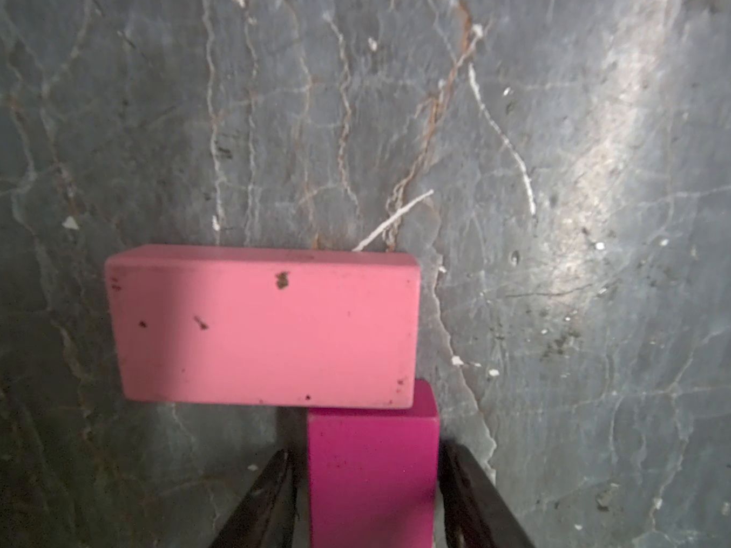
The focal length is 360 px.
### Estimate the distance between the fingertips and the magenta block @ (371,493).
1.7 centimeters

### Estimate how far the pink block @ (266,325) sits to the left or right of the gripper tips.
left: 2.0 centimeters

